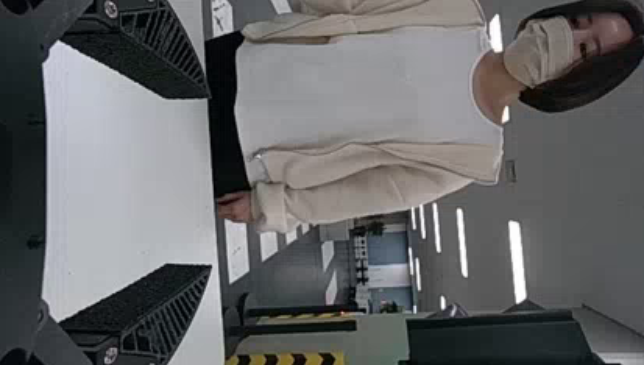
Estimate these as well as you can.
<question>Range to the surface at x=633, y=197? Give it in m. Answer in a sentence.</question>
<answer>The surface at x=633, y=197 is at a depth of 2.070 m.</answer>
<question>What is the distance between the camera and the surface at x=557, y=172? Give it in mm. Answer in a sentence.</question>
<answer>The camera sees the surface at x=557, y=172 at a depth of 2873 mm.</answer>
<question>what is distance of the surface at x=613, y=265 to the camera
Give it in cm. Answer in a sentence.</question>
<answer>The estimated depth of the surface at x=613, y=265 from the camera is 228.6 cm.</answer>
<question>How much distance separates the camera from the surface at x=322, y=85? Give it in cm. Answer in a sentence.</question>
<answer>From the viewpoint of this photo, the surface at x=322, y=85 is 69.6 cm away.</answer>
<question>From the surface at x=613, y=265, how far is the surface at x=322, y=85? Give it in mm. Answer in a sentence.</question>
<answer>The direct distance between the surface at x=613, y=265 and the surface at x=322, y=85 works out to 2686 mm.</answer>
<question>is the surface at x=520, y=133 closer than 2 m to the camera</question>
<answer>no</answer>
